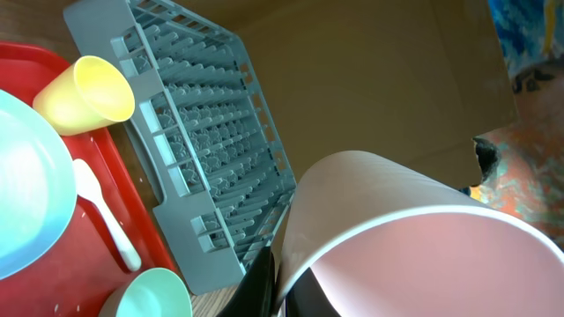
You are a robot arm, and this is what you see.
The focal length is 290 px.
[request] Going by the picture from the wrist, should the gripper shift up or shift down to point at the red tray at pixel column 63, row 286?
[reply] Down
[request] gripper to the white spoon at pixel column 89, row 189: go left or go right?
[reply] Left
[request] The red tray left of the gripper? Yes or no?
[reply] Yes
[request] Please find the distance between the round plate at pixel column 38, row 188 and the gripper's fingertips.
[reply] 32.1 cm
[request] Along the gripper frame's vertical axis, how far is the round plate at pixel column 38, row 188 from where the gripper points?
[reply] Down: 8.5 cm
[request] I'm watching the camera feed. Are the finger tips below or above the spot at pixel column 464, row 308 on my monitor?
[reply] Above
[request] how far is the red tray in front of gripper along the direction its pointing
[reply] 13.2 cm
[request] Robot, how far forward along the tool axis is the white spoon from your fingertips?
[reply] 21.7 cm
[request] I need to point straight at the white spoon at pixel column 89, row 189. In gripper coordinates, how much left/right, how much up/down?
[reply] Left: 23.1 cm, then down: 11.0 cm
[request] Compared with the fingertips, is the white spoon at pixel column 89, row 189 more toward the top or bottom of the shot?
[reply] Top
